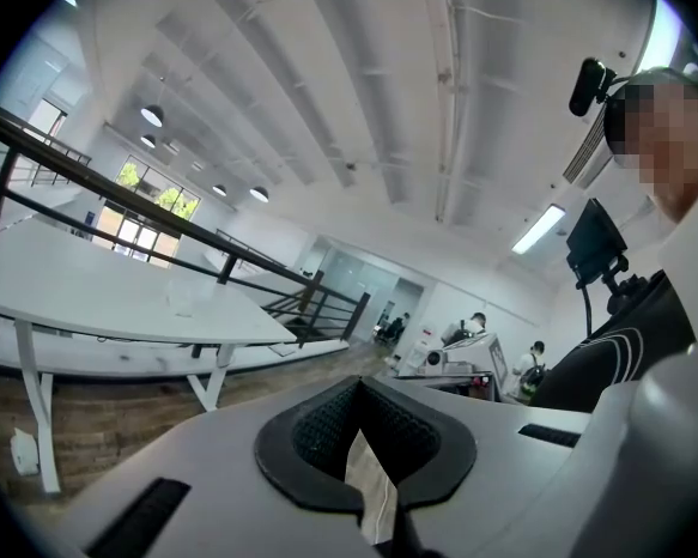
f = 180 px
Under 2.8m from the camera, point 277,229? no
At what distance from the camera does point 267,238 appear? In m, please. Point 267,238 has a depth from the camera of 5.74m.
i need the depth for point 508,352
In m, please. Along the camera's viewing axis, point 508,352 is 2.64m out.
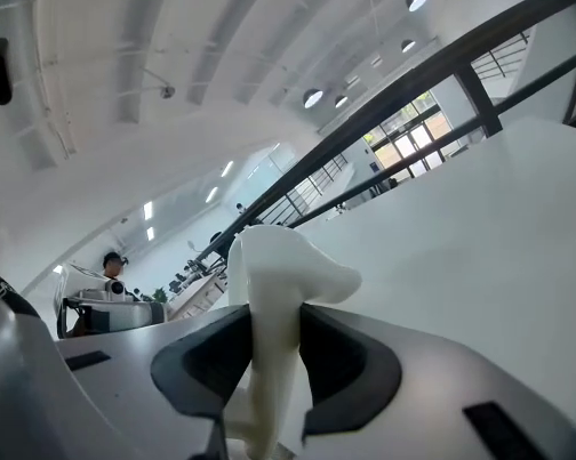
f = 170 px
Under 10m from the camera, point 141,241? yes
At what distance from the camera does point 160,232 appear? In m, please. Point 160,232 has a depth from the camera of 5.07m.
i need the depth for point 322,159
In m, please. Along the camera's viewing axis, point 322,159 is 0.68m out.
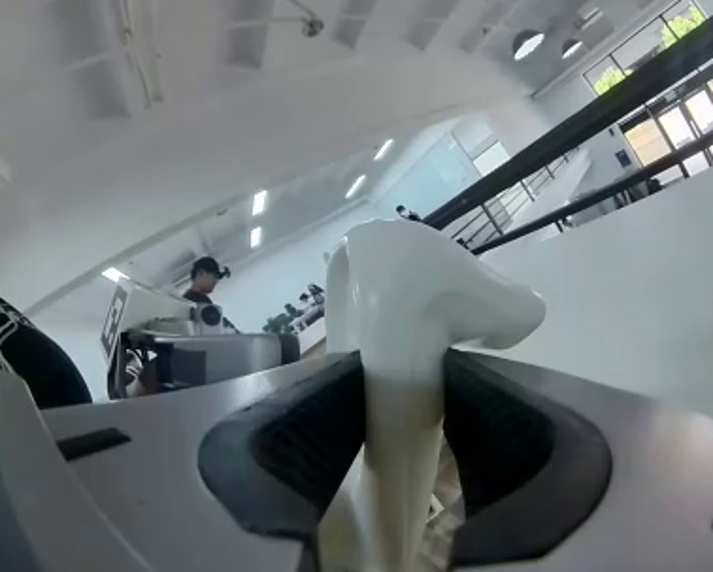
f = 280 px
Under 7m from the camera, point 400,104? yes
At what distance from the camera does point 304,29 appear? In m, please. Point 304,29 has a depth from the camera of 1.89m.
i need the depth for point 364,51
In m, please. Along the camera's viewing axis, point 364,51 is 3.40m out.
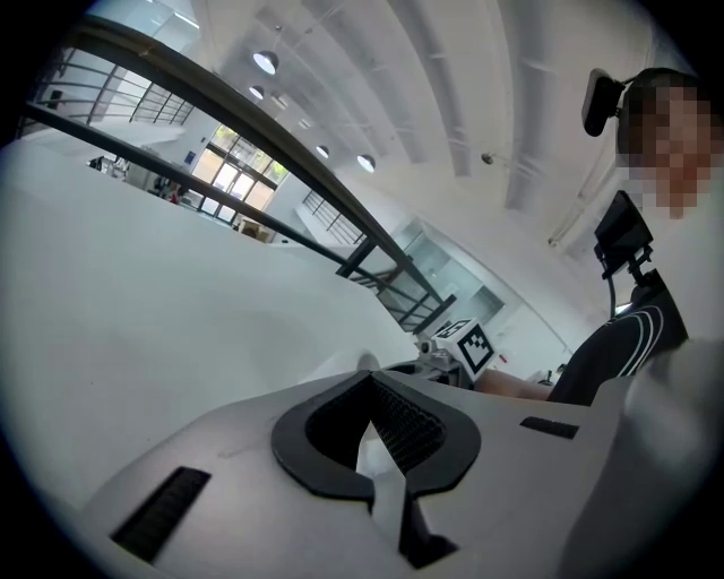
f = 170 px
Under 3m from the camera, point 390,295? no
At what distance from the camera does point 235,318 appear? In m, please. Point 235,318 has a depth from the camera of 0.21m.
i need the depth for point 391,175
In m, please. Along the camera's viewing axis, point 391,175 is 4.82m out.
